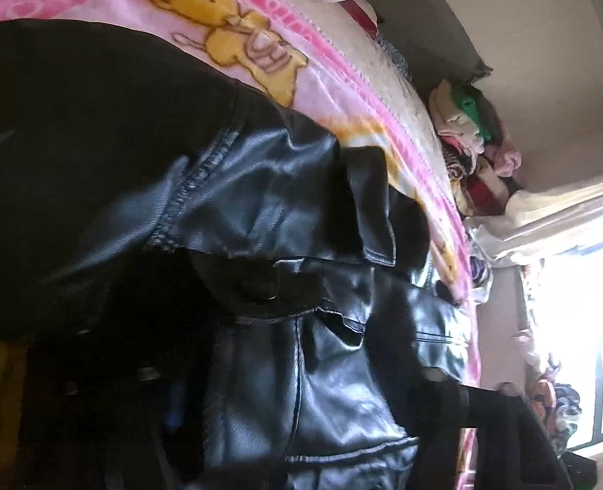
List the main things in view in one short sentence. In view are a black leather-look jacket, a pink cartoon-print blanket, piles of clothes or fabric, a pale curtain, a bright window and dark gripper parts.
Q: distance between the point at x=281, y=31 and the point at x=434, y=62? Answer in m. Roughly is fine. About 1.73 m.
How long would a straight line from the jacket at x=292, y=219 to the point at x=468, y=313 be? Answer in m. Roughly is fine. About 0.62 m.
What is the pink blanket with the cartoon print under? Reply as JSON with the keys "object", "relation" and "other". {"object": "pink cartoon-print blanket", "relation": "under", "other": "black jacket"}
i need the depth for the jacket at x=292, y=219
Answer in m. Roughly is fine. About 0.17 m.
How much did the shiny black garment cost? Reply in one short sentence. The photo can't show what the garment cost, so I can't tell.
